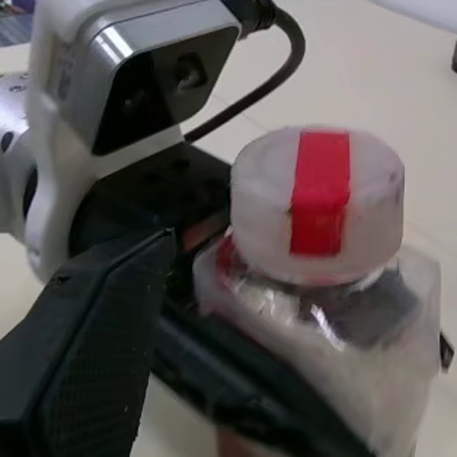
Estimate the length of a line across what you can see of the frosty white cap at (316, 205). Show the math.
True size ~ 3.6 cm
Endpoints: (232, 205), (402, 205)
Size in the image = 402 - 232 = 170 px
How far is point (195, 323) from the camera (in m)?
0.130
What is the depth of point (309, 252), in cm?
11.5
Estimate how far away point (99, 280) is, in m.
0.074
